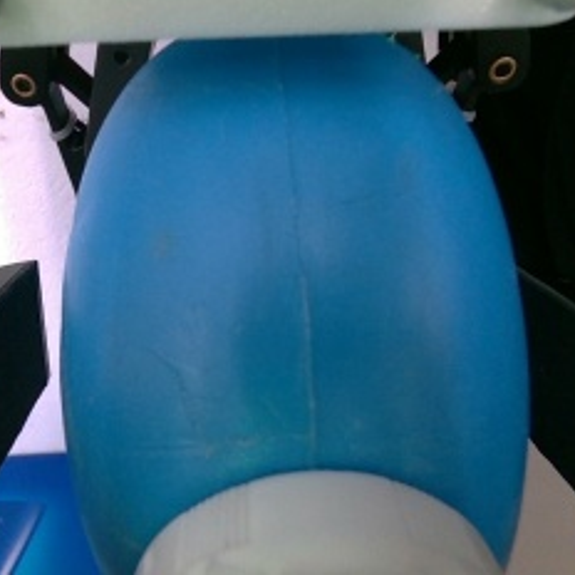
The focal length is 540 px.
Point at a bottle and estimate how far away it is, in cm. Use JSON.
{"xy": [291, 316], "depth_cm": 6.0}
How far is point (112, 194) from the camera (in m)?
0.067
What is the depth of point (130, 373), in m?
0.062
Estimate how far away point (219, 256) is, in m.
0.061
